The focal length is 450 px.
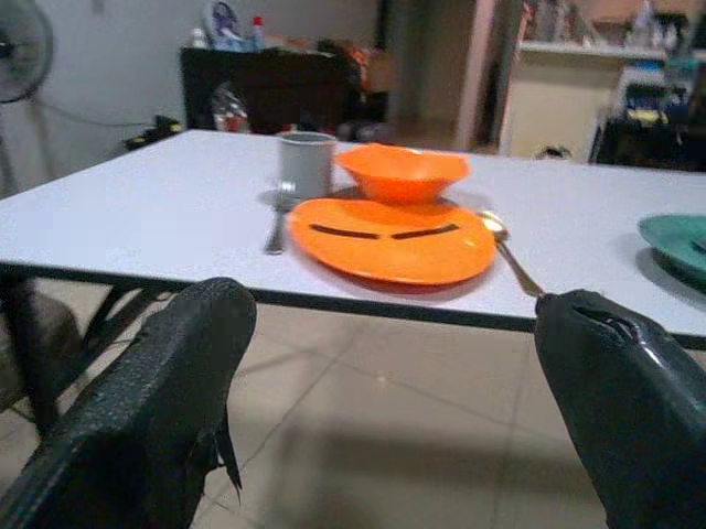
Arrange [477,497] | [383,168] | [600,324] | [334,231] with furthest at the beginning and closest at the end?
[477,497] > [383,168] > [334,231] > [600,324]

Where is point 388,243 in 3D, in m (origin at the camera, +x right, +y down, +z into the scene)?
(0.035, -0.025, 0.477)

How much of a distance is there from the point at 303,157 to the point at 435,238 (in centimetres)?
19.8

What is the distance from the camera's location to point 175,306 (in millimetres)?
80

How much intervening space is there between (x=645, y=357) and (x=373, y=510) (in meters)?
0.954

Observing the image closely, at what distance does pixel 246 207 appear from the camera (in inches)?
21.91

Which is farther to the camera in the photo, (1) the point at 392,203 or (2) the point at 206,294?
(1) the point at 392,203

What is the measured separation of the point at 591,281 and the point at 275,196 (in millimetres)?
390

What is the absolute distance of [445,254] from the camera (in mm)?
459

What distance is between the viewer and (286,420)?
1.131 meters

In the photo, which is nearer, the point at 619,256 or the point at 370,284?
the point at 370,284

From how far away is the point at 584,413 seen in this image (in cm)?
7.9

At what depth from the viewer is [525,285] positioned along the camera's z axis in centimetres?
42.0

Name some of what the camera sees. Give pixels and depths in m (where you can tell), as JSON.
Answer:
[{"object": "orange plate", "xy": [392, 236], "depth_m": 0.493}, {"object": "gold spoon", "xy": [507, 251], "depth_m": 0.484}, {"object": "fan", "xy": [22, 45]}]

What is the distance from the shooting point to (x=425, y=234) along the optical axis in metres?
0.504

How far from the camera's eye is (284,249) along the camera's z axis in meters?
0.455

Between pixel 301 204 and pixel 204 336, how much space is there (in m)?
0.463

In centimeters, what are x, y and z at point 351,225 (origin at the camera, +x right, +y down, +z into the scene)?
(-0.5, -4.6, 50.8)
